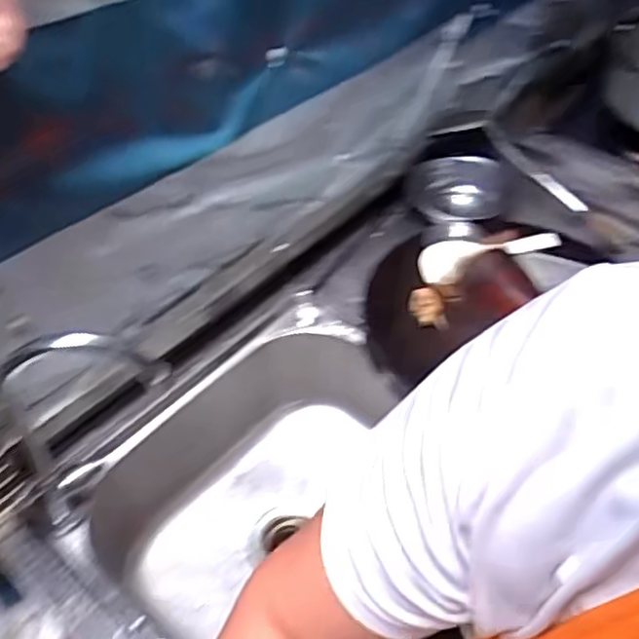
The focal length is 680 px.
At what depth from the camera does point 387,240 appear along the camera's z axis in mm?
1105

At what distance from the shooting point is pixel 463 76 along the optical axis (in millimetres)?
1233

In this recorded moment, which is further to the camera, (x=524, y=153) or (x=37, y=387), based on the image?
(x=524, y=153)

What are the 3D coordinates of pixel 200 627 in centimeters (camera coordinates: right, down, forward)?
(-14.9, 38.4, 84.2)

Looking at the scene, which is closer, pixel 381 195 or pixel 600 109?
pixel 381 195

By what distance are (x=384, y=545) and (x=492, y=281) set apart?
680 millimetres

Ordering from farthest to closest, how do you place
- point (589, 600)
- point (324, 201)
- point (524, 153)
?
point (524, 153) > point (324, 201) > point (589, 600)

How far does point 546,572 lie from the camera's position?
246 millimetres

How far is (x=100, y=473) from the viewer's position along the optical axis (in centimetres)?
76.9

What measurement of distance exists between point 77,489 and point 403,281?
514 mm

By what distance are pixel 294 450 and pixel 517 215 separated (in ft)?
1.677

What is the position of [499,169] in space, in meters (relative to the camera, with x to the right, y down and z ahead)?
(0.303, -0.254, 1.139)

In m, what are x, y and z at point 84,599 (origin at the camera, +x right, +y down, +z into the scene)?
(-0.239, 0.285, 0.688)

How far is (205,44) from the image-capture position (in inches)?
28.36

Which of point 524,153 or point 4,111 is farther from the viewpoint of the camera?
point 524,153

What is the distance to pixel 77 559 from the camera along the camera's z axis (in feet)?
2.412

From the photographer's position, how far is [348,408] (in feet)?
3.481

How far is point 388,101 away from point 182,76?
0.487 metres

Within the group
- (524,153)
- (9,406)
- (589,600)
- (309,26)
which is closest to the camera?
(589,600)

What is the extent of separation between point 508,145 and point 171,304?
644 mm

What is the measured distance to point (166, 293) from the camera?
0.863 metres

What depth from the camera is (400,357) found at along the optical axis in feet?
3.095

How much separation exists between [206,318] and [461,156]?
0.548 meters
